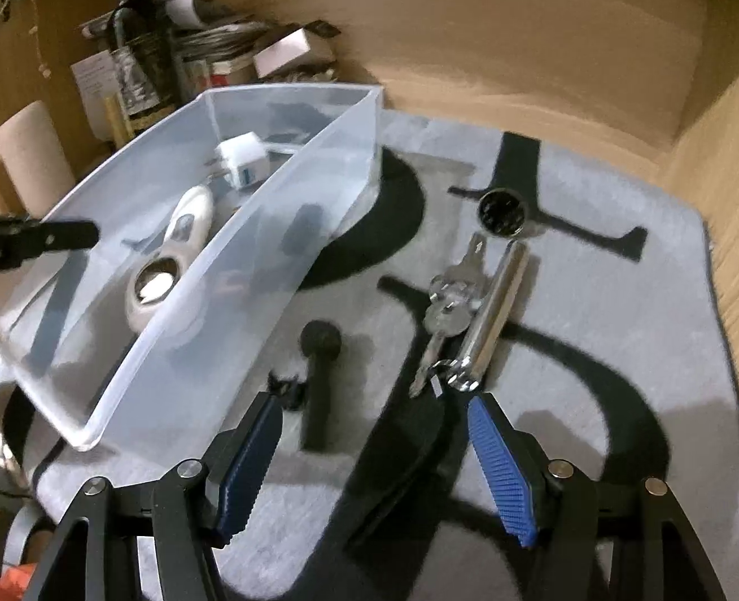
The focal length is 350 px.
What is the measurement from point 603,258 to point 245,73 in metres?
0.420

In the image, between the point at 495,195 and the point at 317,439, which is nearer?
the point at 317,439

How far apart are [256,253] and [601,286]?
20.6 cm

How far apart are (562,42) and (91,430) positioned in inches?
18.17

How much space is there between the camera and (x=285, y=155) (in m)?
0.272

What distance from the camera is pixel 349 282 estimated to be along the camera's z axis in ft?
0.639

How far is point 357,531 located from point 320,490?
2.2cm

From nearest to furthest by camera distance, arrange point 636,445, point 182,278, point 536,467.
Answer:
point 536,467 → point 182,278 → point 636,445

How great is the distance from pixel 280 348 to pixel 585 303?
17.7cm

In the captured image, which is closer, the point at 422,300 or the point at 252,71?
the point at 422,300

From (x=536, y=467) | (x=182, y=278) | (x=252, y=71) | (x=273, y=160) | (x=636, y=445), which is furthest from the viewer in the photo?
(x=252, y=71)

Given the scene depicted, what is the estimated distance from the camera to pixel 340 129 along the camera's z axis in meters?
0.179

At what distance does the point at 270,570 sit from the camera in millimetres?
99

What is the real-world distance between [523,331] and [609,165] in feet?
0.788

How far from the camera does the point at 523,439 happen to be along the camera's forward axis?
0.083 metres

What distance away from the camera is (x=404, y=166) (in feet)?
0.908

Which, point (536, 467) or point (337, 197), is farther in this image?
point (337, 197)

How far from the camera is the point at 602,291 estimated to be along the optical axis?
0.188 m

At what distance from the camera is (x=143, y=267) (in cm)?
15.2

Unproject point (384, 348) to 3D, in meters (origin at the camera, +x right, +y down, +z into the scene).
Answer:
(0.007, 0.023, 0.167)

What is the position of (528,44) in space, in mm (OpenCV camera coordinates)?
(171, -282, 273)

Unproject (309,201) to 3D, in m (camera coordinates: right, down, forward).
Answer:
(-0.031, -0.051, 0.173)

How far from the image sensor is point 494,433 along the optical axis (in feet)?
0.293
